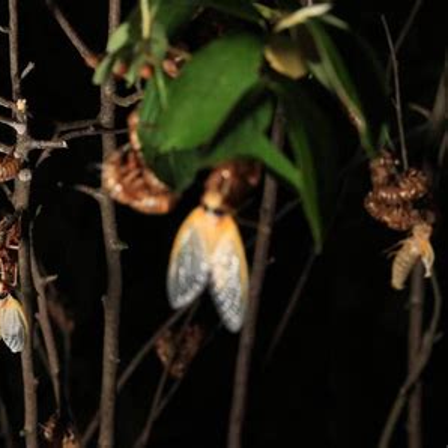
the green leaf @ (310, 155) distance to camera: 39 centimetres.
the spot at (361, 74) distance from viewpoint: 43 centimetres.
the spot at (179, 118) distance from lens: 39 centimetres.
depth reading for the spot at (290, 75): 40 centimetres.
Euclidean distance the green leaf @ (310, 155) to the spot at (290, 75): 2 centimetres.
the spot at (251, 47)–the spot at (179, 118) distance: 3 centimetres.
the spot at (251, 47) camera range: 40 centimetres.
